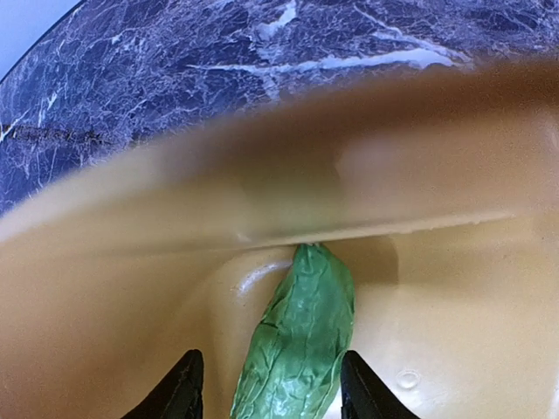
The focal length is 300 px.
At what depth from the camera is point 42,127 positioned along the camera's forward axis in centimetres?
21.7

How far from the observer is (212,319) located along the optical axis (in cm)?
14.9

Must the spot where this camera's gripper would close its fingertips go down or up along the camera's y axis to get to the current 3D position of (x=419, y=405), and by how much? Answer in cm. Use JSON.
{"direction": "down", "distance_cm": 4.2}

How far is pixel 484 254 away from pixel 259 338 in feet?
0.304

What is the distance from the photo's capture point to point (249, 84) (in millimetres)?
135

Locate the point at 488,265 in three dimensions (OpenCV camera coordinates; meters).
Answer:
(0.086, 0.022, 0.096)

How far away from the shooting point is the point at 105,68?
17.5 centimetres

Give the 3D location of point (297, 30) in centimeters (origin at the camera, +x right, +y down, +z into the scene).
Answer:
(1.2, -8.5, 12.4)

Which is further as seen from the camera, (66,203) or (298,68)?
(66,203)

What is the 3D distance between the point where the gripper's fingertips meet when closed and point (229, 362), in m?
0.064

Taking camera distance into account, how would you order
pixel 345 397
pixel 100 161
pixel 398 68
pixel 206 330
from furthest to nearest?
pixel 100 161 > pixel 206 330 > pixel 398 68 > pixel 345 397

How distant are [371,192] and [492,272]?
0.202ft

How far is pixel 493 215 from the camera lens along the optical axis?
98mm

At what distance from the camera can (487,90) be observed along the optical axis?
0.095 m

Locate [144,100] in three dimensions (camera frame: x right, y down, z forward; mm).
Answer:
(-77, -66, 162)

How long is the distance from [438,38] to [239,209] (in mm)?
122

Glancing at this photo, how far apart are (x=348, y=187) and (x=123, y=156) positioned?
137 millimetres

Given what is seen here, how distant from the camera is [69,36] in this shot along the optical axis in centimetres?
19.5

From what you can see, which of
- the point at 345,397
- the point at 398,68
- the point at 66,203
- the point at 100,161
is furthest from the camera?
the point at 66,203

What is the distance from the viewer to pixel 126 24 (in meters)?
0.165

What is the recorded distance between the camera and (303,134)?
0.128 metres

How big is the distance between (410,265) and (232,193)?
8.7 cm

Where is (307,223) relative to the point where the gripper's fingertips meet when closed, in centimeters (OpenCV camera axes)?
(1.6, -4.6, 3.7)

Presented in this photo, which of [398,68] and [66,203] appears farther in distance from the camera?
[66,203]

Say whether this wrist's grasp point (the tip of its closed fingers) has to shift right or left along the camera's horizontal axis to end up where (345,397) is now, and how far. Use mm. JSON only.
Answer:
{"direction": "right", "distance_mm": 24}

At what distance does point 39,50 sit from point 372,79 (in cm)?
32.9
